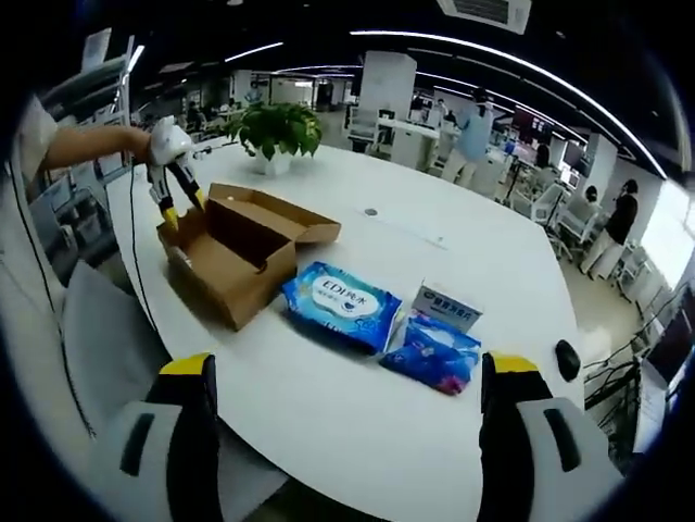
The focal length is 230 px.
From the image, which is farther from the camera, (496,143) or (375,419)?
(496,143)

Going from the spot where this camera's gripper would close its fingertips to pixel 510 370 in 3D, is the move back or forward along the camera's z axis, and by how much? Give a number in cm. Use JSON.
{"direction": "back", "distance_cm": 5.4}

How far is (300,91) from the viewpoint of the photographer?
5.099 metres

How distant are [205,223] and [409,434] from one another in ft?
1.939

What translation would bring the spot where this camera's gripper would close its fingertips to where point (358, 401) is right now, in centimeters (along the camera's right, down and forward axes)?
(0.2, 13.8, 13.4)

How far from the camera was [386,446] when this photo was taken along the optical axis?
0.213m

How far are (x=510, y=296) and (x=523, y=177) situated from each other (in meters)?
4.376

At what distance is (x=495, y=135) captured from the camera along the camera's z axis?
4.161 metres

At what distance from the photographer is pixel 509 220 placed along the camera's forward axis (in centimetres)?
77.8

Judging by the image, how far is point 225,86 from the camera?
14.230ft

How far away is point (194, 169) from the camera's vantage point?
0.885m

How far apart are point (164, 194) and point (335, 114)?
607.0 centimetres

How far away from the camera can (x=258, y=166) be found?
32.16 inches

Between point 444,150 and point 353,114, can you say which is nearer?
point 444,150

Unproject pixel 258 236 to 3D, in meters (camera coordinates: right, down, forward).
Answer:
(-0.170, -0.039, 0.411)

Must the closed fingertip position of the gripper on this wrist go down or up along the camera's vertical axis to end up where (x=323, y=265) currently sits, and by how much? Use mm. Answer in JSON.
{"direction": "up", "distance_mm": 39}

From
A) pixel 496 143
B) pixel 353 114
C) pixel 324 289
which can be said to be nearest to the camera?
pixel 324 289

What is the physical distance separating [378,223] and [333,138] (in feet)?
15.004

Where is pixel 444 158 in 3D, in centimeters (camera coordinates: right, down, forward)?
(129.1, -132.4, 268.4)

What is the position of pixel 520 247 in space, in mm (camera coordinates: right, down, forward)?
(588, -32, 622)

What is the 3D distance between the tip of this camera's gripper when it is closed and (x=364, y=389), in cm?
19.5

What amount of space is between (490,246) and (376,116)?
316.6cm

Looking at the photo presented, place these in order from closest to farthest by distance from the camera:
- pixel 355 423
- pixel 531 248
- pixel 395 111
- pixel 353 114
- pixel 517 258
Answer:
pixel 355 423 → pixel 517 258 → pixel 531 248 → pixel 353 114 → pixel 395 111

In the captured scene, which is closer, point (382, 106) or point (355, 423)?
point (355, 423)

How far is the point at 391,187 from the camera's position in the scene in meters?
0.826

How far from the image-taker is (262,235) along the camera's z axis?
0.405 m

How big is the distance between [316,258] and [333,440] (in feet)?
1.139
